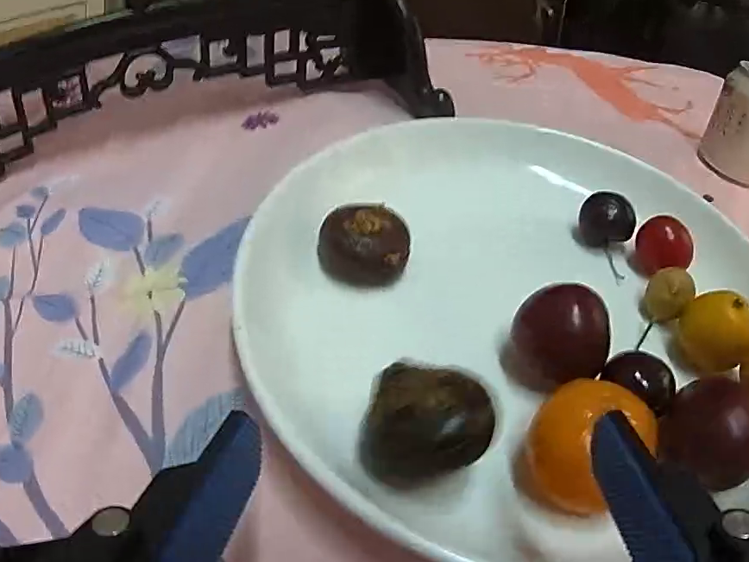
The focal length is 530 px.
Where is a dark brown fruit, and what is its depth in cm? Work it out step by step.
Position in the image: (363, 240)
Edges: (319, 242), (409, 247)
Size in the image = √((409 - 319)² + (247 - 242)²) = 90 px
Actual size ≈ 3.9 cm
Distance from the camera = focal length × actual size / size in the image = 530 × 3.9 / 90 = 23.0 cm
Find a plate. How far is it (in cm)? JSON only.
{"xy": [488, 197], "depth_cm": 28.7}
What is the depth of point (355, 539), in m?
0.154
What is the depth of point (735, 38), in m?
0.984
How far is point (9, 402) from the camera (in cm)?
16.6
